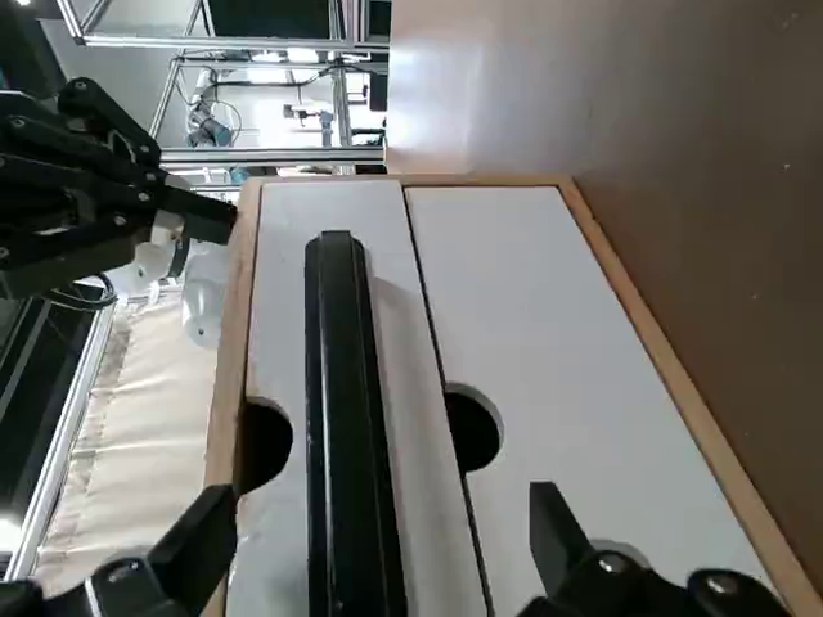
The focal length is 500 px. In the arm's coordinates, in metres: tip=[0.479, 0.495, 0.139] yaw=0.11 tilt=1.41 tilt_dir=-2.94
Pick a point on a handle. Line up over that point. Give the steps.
Handle: pixel (349, 424)
Going straight down, the gripper lands at: (385, 484)
Offset right in the image ≈ -0.013 m
Offset up in the image ≈ 0.016 m
Image right, in the arm's axes = (cos(yaw), sin(yaw)) = (cos(0.11), sin(0.11)) = (0.994, 0.110)
Image up, in the arm's axes = (-sin(yaw), cos(yaw)) = (-0.110, 0.994)
Move = offset right * image right + offset up * image up = -0.013 * (0.994, 0.110) + 0.016 * (-0.110, 0.994) = (-0.015, 0.014) m
New position = tip + move = (0.479, 0.495) + (-0.015, 0.014) = (0.464, 0.509) m
Distance to move = sqrt((-0.015)^2 + 0.014^2) = 0.021 m
Already lined up (within 0.02 m)? 0.021 >= 0.02, so no
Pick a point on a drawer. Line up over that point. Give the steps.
Drawer: pixel (283, 348)
Going straight down, the gripper lands at: (385, 484)
Offset right in the image ≈ -0.076 m
Offset up in the image ≈ 0.025 m
Image right, in the arm's axes = (cos(yaw), sin(yaw)) = (cos(0.11), sin(0.11)) = (0.994, 0.110)
Image up, in the arm's axes = (-sin(yaw), cos(yaw)) = (-0.110, 0.994)
Move = offset right * image right + offset up * image up = -0.076 * (0.994, 0.110) + 0.025 * (-0.110, 0.994) = (-0.078, 0.016) m
New position = tip + move = (0.479, 0.495) + (-0.078, 0.016) = (0.401, 0.511) m
Distance to move = sqrt((-0.078)^2 + 0.016^2) = 0.080 m
Already lined up (within 0.02 m)? 0.080 >= 0.02, so no
